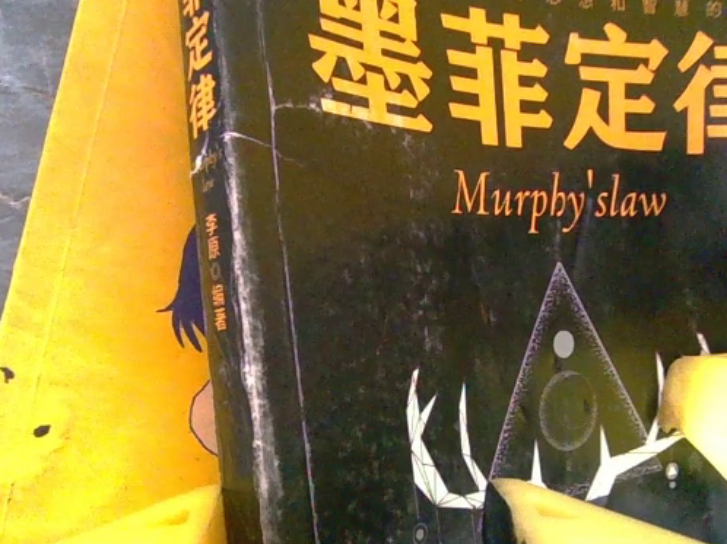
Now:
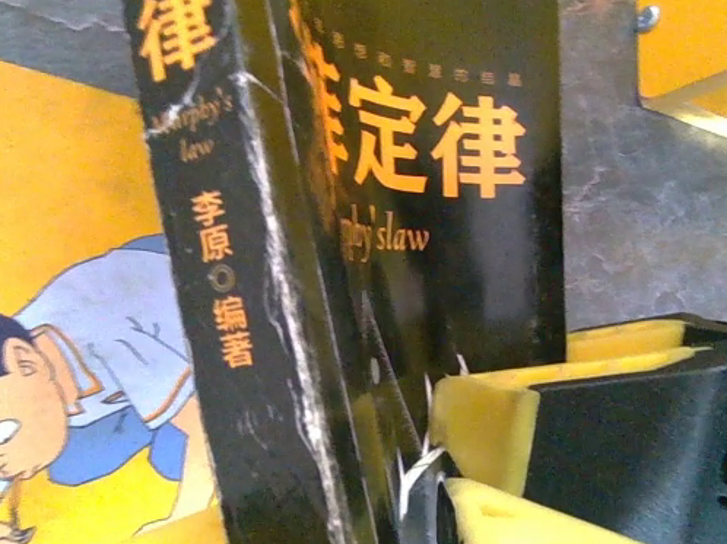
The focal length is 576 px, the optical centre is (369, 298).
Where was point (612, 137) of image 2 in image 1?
out of view
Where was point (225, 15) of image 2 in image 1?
moved
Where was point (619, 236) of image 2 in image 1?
out of view
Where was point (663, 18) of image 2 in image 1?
out of view
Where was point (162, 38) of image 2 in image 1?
moved
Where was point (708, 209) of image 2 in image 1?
out of view
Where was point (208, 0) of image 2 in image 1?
moved
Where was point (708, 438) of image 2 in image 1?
out of view
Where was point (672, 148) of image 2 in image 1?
out of view
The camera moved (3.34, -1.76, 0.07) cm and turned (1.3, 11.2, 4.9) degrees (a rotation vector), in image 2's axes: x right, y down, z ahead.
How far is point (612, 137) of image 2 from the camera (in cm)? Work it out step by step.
Match in image 1: out of view, so can't triangulate
Depth ≈ 23.4 cm
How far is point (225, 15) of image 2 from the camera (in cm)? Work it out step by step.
Match in image 1: it moved, so can't triangulate
Depth ≈ 5.3 cm
